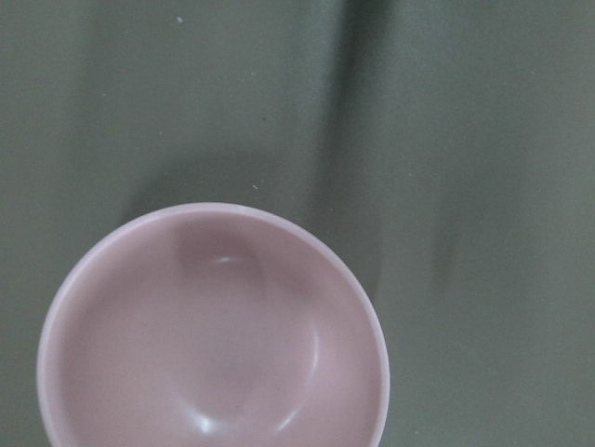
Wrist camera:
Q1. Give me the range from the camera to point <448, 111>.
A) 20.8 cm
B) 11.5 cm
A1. A)

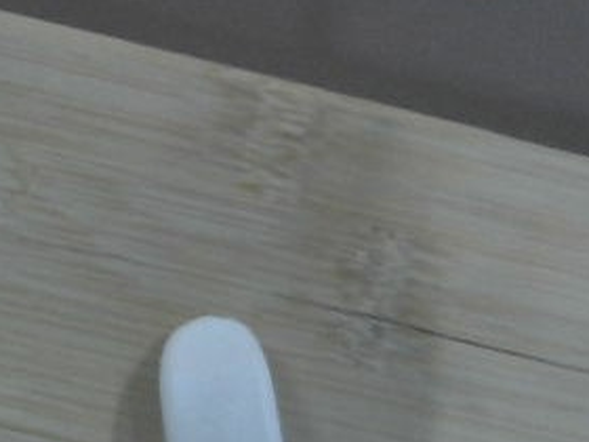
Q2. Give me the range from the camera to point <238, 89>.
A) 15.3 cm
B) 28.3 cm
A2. A)

